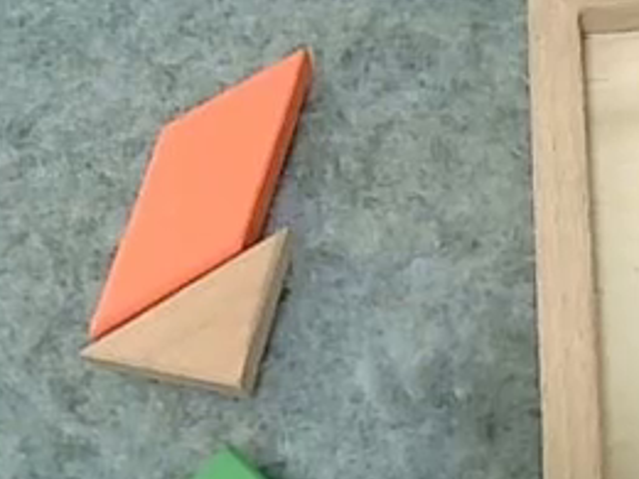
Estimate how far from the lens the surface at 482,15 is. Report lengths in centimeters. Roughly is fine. 23 centimeters
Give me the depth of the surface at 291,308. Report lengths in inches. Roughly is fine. 8 inches
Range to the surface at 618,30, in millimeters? 220 millimeters
